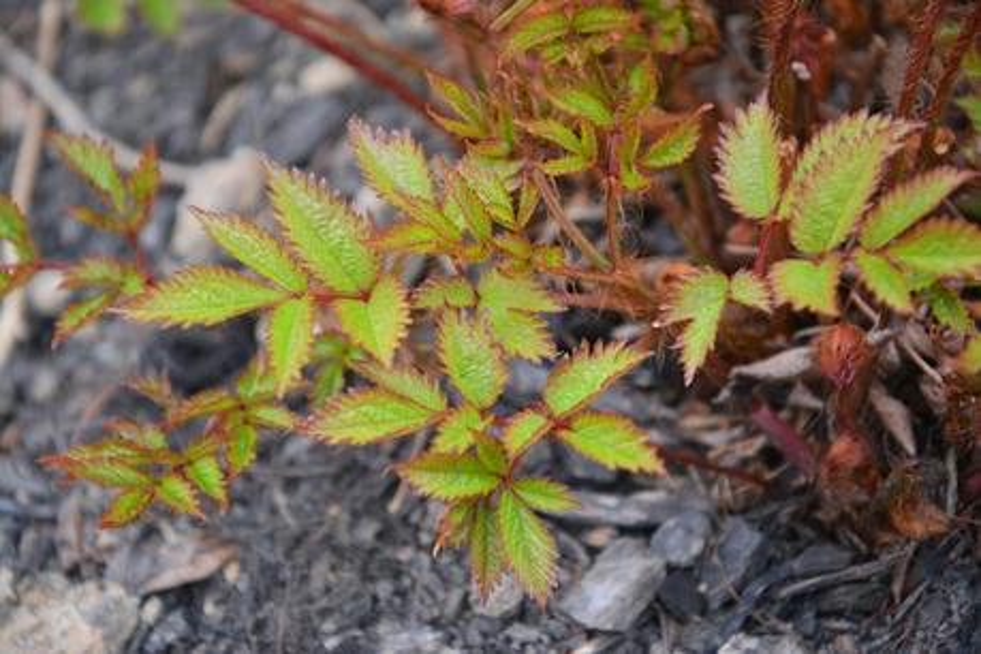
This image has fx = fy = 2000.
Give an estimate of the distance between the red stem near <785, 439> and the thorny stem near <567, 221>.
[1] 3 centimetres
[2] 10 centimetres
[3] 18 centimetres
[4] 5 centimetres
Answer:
2
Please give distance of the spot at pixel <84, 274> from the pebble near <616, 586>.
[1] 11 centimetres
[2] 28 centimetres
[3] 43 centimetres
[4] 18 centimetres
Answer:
4
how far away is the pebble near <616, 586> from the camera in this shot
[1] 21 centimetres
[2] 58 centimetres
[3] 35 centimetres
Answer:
2
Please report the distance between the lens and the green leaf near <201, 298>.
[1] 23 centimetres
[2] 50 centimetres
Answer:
2
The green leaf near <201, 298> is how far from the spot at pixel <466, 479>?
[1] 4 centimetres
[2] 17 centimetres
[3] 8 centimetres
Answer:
3
